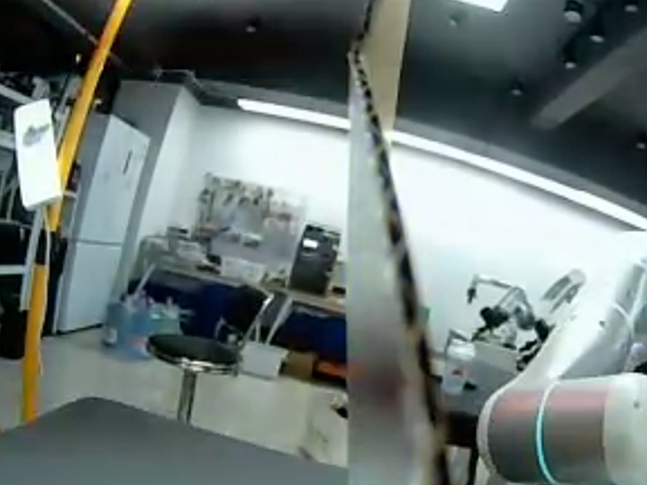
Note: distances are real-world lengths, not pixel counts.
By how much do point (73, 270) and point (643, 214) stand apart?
5.827 meters

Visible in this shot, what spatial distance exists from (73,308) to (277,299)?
1.927 meters

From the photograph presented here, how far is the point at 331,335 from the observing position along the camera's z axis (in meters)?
4.458

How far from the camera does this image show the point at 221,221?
198.36 inches

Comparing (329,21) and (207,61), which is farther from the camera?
(207,61)

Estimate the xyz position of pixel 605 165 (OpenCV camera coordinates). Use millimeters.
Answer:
(3070, -1015, 4605)

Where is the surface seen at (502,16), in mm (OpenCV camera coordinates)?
(1315, -1849, 3262)

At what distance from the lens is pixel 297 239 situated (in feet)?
16.228

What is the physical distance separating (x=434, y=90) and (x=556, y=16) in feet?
6.117

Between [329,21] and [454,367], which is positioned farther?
[329,21]

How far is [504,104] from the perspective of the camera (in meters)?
4.724

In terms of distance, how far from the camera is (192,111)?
509.1 cm

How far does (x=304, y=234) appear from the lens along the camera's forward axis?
4.530 meters

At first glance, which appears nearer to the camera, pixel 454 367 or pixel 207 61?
pixel 454 367

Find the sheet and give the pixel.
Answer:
(387, 380)

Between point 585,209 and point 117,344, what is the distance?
4.972m

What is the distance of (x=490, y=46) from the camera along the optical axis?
147.62 inches

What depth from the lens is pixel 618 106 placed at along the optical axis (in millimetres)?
3769
